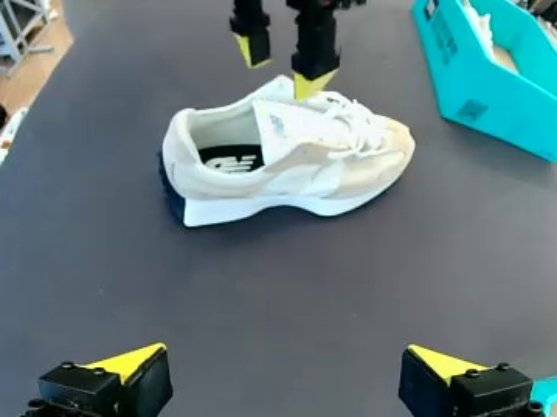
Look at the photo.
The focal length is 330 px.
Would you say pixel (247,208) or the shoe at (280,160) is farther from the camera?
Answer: pixel (247,208)
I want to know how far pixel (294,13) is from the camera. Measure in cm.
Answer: Somewhere near 53.3 centimetres.
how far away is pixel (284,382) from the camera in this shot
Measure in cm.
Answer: Pixel (284,382) sits about 29.1 centimetres away.
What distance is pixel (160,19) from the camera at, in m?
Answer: 0.488 metres, roughly.
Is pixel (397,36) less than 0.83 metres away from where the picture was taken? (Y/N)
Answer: Y.
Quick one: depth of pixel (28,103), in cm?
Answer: Looks like 126.0 centimetres.
